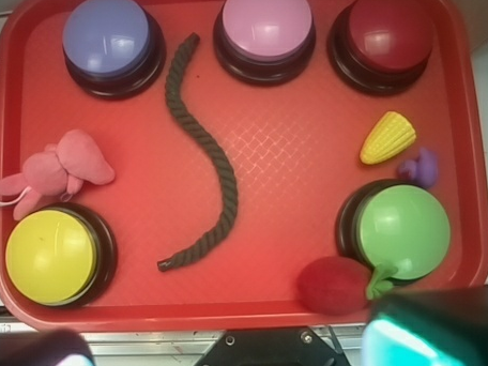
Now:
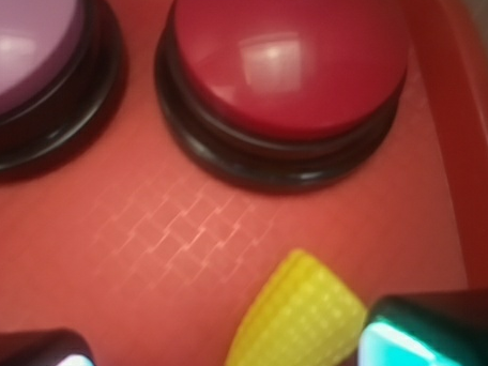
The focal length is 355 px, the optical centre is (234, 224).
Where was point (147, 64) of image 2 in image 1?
[321, 39]
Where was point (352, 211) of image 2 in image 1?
[405, 104]
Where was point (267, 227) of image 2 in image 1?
[371, 108]
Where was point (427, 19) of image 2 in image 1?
[443, 23]
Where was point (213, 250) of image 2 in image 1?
[350, 116]
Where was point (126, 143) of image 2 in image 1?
[315, 73]
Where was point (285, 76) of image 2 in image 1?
[387, 49]
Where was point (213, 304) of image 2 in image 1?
[350, 136]
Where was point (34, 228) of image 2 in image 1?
[281, 104]
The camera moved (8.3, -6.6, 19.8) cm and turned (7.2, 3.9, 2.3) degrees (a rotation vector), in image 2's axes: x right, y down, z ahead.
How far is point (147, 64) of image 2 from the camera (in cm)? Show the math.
Same point in image 1: (321, 39)
Lens distortion: too large to triangulate
Estimated depth ≈ 13.2 cm
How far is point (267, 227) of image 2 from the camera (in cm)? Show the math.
Same point in image 1: (371, 108)
Lens distortion: small
Without the rotation = (371, 108) rotated by (-7.2, -3.9, -2.3) degrees = (336, 153)
Parallax in y = 153 − 227 = -74 px
Pixels from centre = 153 − 224 = -71 px
Depth = (focal length × move down − pixels from centre × move ahead) / parallax = (355 × (-6.6) − (-71) × 19.8) / (-74) = (-2343 − (-1405.8)) / (-74) = -937.2 / (-74) = 12.7 cm
